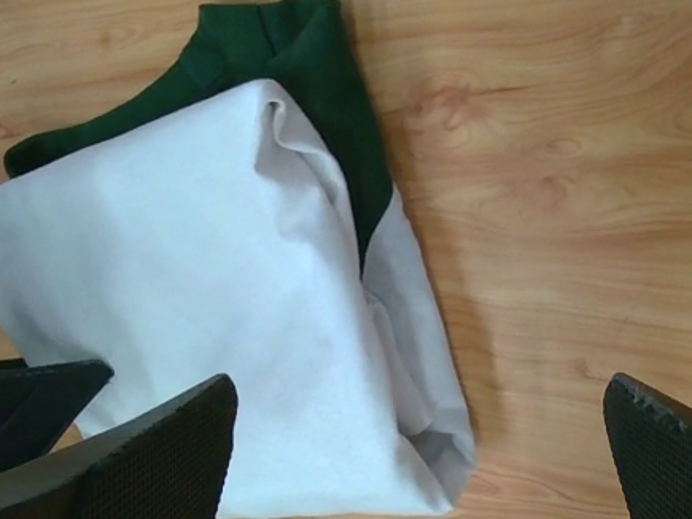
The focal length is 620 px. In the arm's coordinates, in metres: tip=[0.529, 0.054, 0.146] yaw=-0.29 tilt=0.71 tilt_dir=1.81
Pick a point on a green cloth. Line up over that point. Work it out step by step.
Green cloth: at (293, 42)
Spot straight below the gripper: (543, 280)
Gap right in the image ≈ -0.105 m
Gap up in the image ≈ 0.097 m
Image right, in the arm's axes = (cos(yaw), sin(yaw)) = (cos(-0.29), sin(-0.29)) = (0.958, -0.286)
Image up, in the arm's axes = (-sin(yaw), cos(yaw)) = (0.286, 0.958)
Move = gap right * image right + gap up * image up = -0.105 * (0.958, -0.286) + 0.097 * (0.286, 0.958) = (-0.073, 0.123) m
Target = tip + move = (0.529, 0.054) + (-0.073, 0.123) = (0.456, 0.177) m
Length of the move = sqrt((-0.073)^2 + 0.123^2) = 0.143 m
Lined up before moving (within 0.02 m)? 0.143 >= 0.02, so no
